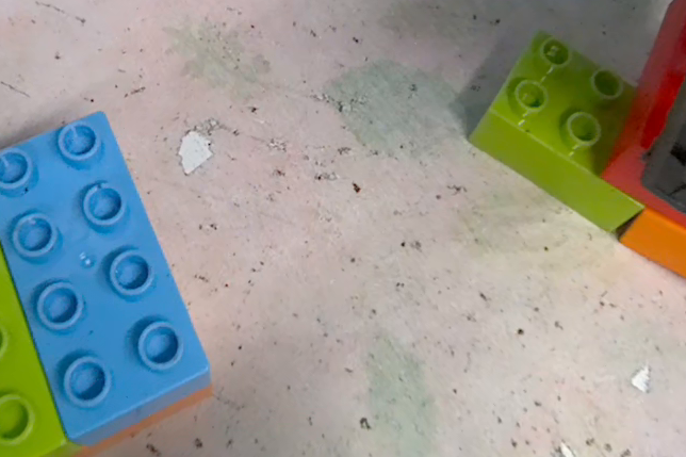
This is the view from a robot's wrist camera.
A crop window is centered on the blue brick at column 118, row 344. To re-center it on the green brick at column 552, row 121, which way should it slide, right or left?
right
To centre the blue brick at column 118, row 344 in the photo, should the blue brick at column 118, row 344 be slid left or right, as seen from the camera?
right
